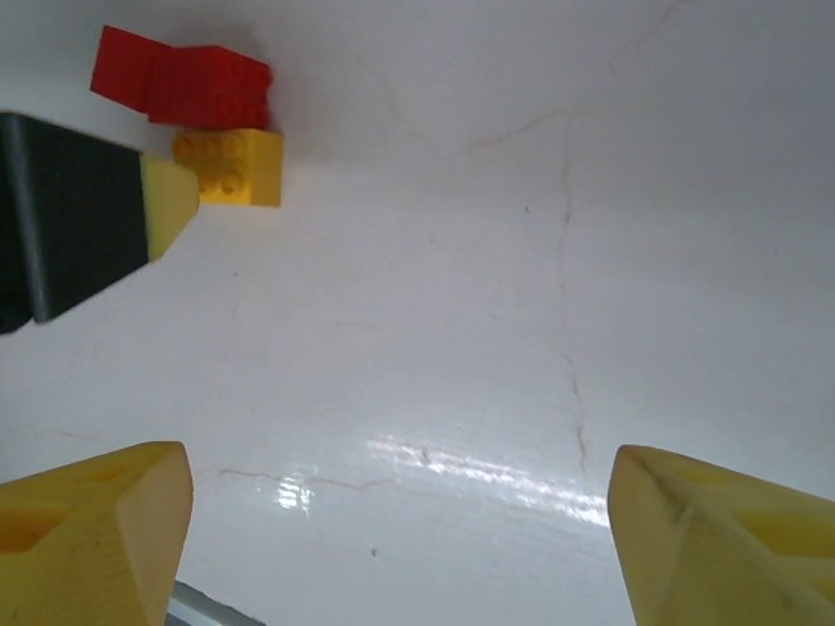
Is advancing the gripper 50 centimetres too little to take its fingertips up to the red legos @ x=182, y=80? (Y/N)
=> N
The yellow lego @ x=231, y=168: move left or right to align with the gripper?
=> right
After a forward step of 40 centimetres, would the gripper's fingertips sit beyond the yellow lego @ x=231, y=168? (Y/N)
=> Y
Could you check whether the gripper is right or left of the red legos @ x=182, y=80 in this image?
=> right
